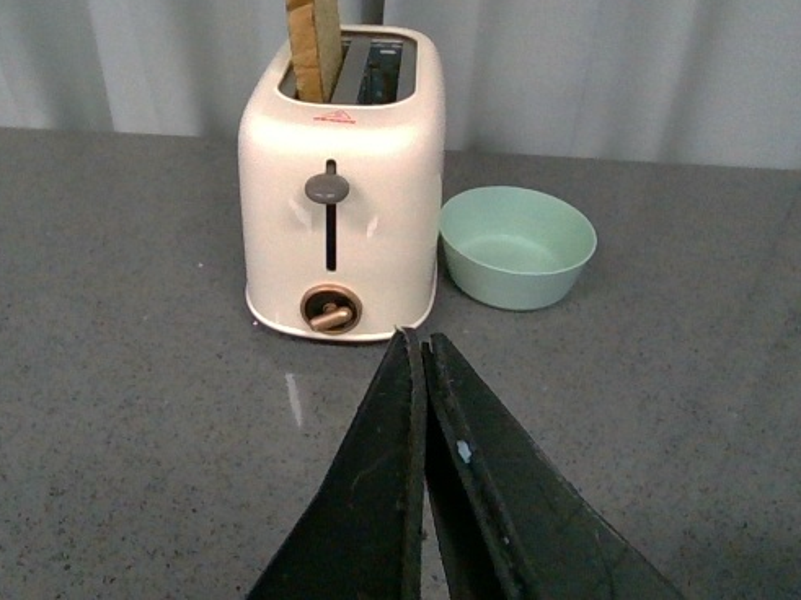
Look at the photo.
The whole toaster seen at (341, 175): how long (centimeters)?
19.3 centimeters end to end.
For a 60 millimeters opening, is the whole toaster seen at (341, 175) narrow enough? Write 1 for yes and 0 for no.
0
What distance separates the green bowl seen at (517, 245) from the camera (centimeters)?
Its depth is about 55.4 centimeters.
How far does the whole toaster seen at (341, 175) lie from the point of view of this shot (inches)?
14.5 inches.
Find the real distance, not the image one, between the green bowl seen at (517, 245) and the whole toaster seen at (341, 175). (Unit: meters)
They're about 0.241 meters apart.
